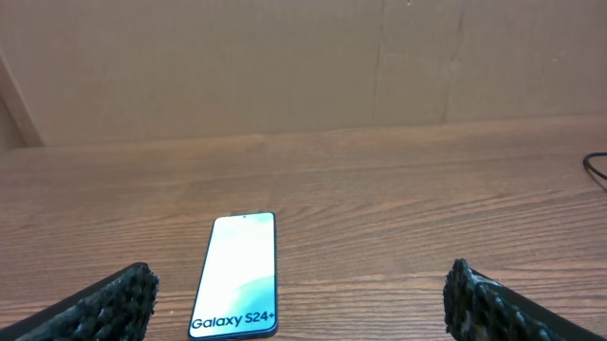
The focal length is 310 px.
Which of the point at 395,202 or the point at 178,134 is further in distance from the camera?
the point at 178,134

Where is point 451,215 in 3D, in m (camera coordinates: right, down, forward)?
(0.182, 0.055, 0.379)

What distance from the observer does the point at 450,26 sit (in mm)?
547

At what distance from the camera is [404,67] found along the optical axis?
578 mm

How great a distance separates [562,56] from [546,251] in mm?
463

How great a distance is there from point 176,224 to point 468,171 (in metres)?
0.420

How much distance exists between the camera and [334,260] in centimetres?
32.5

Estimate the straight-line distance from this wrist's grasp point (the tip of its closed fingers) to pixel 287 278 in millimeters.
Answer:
225

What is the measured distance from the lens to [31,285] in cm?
31.4

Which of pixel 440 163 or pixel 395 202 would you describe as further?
pixel 440 163

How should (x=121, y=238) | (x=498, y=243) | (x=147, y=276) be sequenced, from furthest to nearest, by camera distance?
(x=121, y=238) > (x=498, y=243) > (x=147, y=276)

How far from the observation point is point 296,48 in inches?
21.80

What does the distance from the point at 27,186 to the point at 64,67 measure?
0.220 m

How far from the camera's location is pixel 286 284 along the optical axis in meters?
0.302

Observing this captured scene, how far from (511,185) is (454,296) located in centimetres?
41.4

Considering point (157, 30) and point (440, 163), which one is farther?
point (157, 30)

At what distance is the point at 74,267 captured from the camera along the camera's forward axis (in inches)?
13.13

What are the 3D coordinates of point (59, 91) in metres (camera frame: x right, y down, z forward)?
(-0.458, -0.149, 0.571)

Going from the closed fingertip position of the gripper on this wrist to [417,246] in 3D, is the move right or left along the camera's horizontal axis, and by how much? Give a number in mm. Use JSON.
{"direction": "right", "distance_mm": 125}

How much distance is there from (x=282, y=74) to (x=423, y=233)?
378mm

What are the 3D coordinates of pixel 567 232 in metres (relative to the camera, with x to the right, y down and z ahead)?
(0.297, 0.069, 0.344)

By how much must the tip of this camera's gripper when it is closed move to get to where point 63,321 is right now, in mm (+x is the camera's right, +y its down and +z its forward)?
(-48, -3, -33)

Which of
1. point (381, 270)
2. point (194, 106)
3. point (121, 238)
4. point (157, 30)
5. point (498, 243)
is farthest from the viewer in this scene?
point (194, 106)

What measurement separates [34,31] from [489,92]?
837 mm

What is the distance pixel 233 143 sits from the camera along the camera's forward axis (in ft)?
1.936

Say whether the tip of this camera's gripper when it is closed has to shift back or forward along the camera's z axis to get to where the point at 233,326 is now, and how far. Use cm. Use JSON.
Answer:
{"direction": "forward", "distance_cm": 16.2}

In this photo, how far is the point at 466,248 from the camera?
332mm
